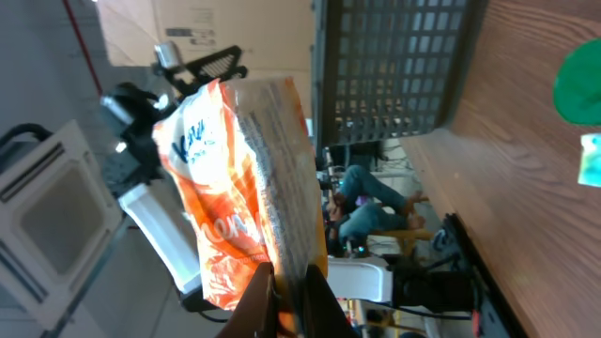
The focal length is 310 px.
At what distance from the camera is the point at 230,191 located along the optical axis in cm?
9.5

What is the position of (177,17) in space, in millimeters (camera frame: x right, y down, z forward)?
(-334, -419, 843)

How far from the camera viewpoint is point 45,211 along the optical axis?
205.2 centimetres

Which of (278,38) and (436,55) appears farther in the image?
(278,38)

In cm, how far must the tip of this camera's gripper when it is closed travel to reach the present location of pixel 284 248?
1.7

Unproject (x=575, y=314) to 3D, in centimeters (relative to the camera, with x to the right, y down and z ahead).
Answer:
(30.7, 16.3, 33.5)

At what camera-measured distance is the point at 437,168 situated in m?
0.67

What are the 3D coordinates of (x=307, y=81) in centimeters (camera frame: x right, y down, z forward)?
(2.8, -24.9, 87.6)

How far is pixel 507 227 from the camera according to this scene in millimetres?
441

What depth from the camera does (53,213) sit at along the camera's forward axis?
2126mm

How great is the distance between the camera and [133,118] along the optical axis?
1.565 feet

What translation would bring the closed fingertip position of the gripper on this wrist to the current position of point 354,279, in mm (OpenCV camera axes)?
(90, 141, 386)

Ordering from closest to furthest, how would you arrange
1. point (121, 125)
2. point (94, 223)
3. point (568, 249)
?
point (568, 249)
point (121, 125)
point (94, 223)

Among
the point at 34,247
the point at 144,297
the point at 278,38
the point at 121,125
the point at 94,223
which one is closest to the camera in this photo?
the point at 121,125

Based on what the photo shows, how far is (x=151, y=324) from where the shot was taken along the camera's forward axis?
380.8 centimetres

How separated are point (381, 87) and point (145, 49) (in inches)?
27.41

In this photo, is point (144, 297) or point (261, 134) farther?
point (144, 297)

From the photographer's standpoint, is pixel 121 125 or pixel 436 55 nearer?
pixel 121 125

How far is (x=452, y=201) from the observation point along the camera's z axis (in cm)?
59.9

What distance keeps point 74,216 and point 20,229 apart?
0.45m

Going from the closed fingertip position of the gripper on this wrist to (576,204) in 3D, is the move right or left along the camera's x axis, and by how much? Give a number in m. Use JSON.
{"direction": "right", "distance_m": 0.308}

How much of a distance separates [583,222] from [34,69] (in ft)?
12.44

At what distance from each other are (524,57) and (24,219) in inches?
100.53

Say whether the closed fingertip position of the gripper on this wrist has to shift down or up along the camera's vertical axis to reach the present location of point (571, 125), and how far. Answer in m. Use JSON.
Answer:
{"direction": "up", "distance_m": 0.083}

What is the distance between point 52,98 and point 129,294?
7.473 feet

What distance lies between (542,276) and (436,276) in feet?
0.45

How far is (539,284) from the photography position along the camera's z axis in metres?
0.38
